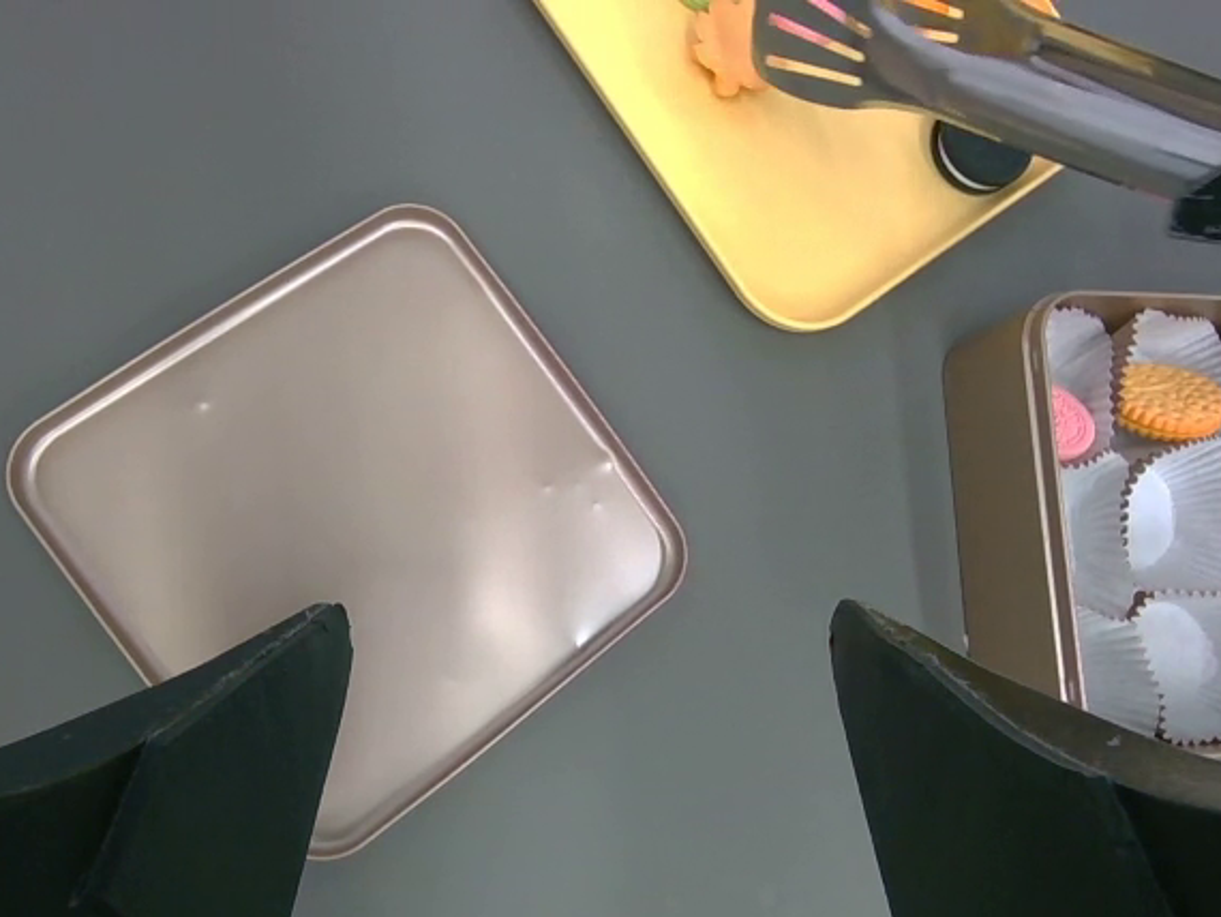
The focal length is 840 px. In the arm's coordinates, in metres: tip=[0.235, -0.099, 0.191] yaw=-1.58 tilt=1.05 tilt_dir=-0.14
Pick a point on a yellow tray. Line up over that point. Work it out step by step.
Yellow tray: at (817, 204)
Spot straight below the gripper: (491, 639)
Error right in the picture ≈ 0.138 m
Error up in the picture ≈ 0.188 m
Picture right, in the arm's axes = (cos(yaw), sin(yaw)) = (cos(-1.58), sin(-1.58)) = (-0.009, -1.000)
Picture up, in the arm's axes = (-sin(yaw), cos(yaw)) = (1.000, -0.009)
Move = error right × picture right + error up × picture up = 0.138 × (-0.009, -1.000) + 0.188 × (1.000, -0.009) = (0.187, -0.140) m
Target = tip + move = (0.235, -0.099) + (0.187, -0.140) = (0.422, -0.239) m
Length of the move = √(0.187² + (-0.140)²) = 0.234 m
Lined up to begin with (within 0.02 m)? 0.234 ≥ 0.02, so no
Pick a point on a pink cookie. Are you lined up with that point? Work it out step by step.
Pink cookie: at (1074, 429)
Spot straight below the gripper: (491, 639)
Error right in the picture ≈ 0.240 m
Error up in the picture ≈ 0.087 m
Picture right, in the arm's axes = (cos(yaw), sin(yaw)) = (cos(-1.58), sin(-1.58)) = (-0.009, -1.000)
Picture up, in the arm's axes = (-sin(yaw), cos(yaw)) = (1.000, -0.009)
Move = error right × picture right + error up × picture up = 0.240 × (-0.009, -1.000) + 0.087 × (1.000, -0.009) = (0.085, -0.241) m
Target = tip + move = (0.235, -0.099) + (0.085, -0.241) = (0.320, -0.340) m
Length of the move = √(0.085² + (-0.241)²) = 0.256 m
Lined up (within 0.02 m)? 0.256 ≥ 0.02, so no
